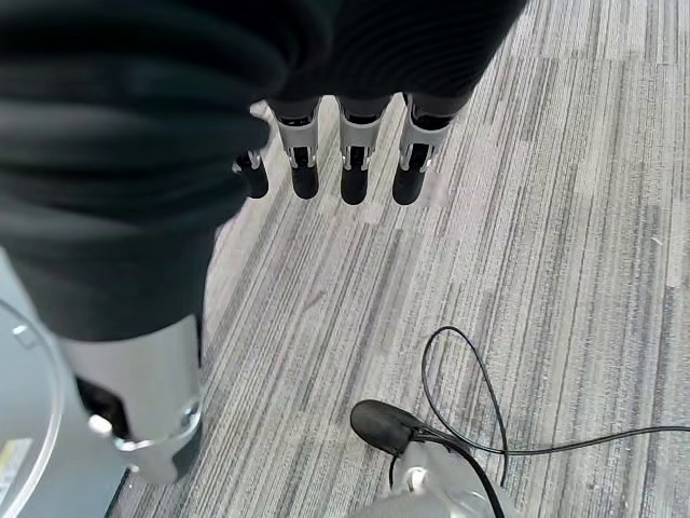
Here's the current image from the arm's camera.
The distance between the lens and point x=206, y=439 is 0.595 m.
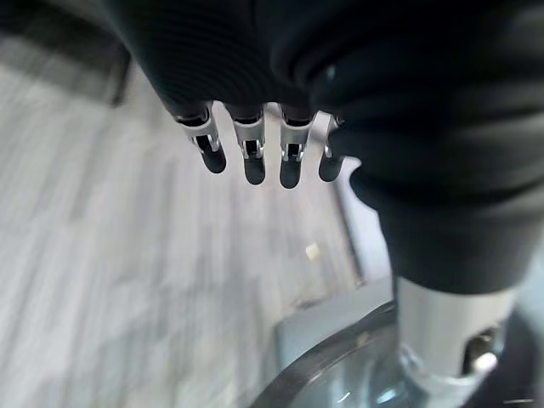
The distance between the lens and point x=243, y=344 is 0.680 m.
